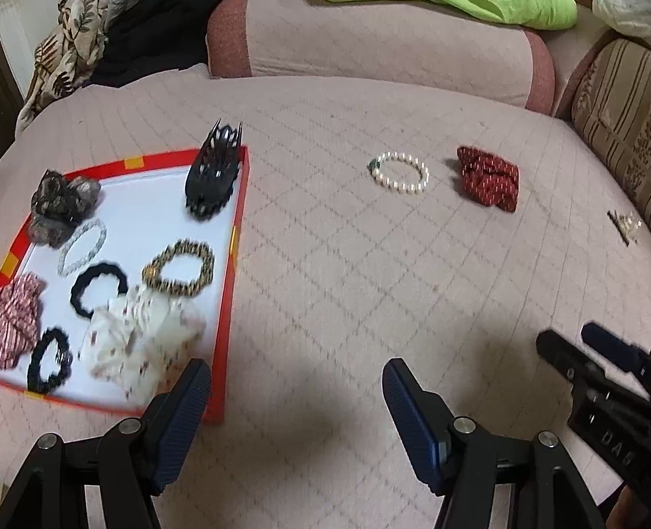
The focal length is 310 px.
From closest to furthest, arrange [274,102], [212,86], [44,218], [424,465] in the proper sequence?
[424,465] < [44,218] < [274,102] < [212,86]

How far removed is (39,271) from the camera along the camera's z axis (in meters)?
0.21

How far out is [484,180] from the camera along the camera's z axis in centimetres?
29.2

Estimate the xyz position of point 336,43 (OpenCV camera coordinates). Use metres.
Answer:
(0.031, -0.427, 0.486)

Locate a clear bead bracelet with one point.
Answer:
(82, 246)

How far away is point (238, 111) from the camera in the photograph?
0.40 m

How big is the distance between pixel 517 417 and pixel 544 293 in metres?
0.13

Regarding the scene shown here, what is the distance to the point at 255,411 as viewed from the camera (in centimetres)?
17.0

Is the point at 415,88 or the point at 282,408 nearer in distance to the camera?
the point at 282,408

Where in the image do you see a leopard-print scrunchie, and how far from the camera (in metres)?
[178,269], 0.222 metres

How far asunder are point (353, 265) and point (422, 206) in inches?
4.27

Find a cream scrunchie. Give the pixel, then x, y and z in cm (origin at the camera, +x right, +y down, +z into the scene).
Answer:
(145, 339), at (-10.7, 4.4, 15.8)

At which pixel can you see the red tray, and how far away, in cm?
[228,294], 20.2 cm

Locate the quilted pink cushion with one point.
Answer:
[351,299]

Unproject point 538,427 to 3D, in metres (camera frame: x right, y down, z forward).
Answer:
(0.163, 0.116, 0.167)

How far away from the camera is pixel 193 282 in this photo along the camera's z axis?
0.21 metres

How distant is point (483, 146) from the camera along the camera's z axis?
0.38m

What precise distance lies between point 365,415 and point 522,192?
33.0 centimetres

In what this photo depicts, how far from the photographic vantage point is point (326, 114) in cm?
39.5

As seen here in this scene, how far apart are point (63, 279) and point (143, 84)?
19.35 inches

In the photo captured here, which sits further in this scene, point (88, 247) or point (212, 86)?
point (212, 86)

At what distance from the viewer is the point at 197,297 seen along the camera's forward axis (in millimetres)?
206
